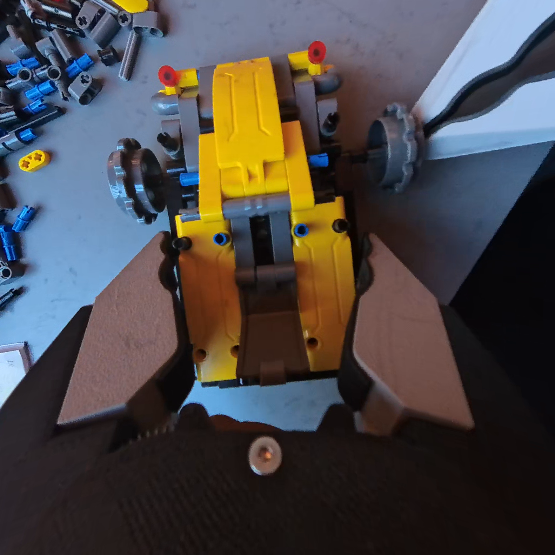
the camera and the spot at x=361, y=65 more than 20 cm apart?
no
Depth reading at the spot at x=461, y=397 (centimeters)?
6.6 cm
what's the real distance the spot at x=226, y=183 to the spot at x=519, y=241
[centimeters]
22.1 cm
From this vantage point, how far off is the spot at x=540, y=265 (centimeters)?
19.4 cm
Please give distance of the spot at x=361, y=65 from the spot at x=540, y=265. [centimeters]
17.4 cm
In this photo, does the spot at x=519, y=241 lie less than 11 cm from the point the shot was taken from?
no
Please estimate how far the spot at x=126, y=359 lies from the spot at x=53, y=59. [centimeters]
16.9 cm
